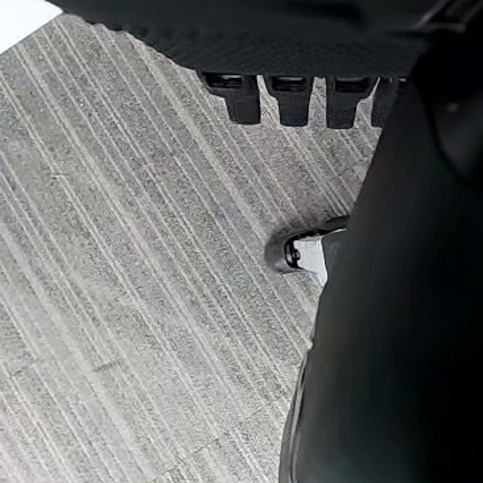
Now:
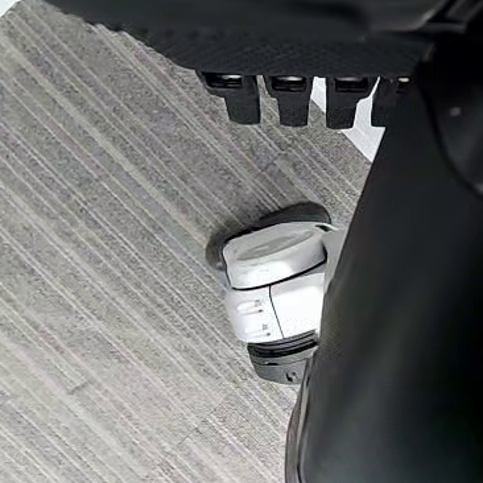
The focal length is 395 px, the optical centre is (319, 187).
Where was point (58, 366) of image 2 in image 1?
[91, 338]
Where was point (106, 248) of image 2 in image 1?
[164, 225]
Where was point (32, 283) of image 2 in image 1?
[84, 246]
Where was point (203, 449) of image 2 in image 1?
[219, 465]
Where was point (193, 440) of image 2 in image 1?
[210, 452]
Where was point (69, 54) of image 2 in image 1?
hidden
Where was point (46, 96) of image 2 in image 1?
[139, 63]
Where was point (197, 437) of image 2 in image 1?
[215, 450]
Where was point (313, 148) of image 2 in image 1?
hidden
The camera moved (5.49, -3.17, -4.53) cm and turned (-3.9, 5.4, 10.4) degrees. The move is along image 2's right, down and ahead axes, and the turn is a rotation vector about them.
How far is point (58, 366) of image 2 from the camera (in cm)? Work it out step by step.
Match in image 1: (91, 338)
Lens distortion: small
Without the rotation = (91, 338) rotated by (3.9, -5.4, -10.4) degrees = (76, 358)
Shift in x = 76 - 58 = 18 px
Pixels from centre = 76 - 319 = -243 px
Depth = (focal length * move right - pixels from centre * move ahead) / shift = (395 * 5.49 - (-243) * (-4.53)) / 18 = (2168.55 - 1100.79) / 18 = 1067.76 / 18 = 59.3 cm
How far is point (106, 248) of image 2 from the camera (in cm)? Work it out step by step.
Match in image 1: (164, 225)
Lens distortion: small
Without the rotation = (164, 225) rotated by (3.9, -5.4, -10.4) degrees = (128, 231)
Shift in x = 128 - 106 = 22 px
Pixels from centre = 128 - 319 = -191 px
Depth = (focal length * move right - pixels from centre * move ahead) / shift = (395 * 5.49 - (-191) * (-4.53)) / 22 = (2168.55 - 865.23) / 22 = 1303.32 / 22 = 59.2 cm
